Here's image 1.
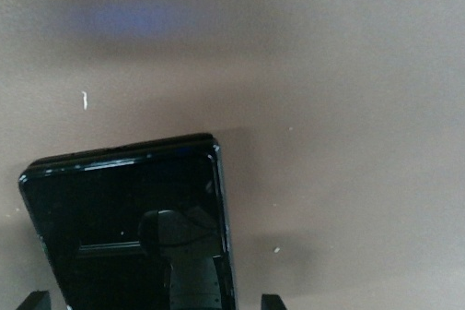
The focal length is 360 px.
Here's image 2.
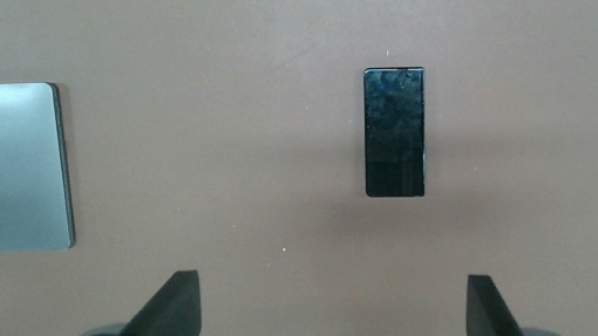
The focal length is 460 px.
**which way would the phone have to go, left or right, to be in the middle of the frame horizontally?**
left

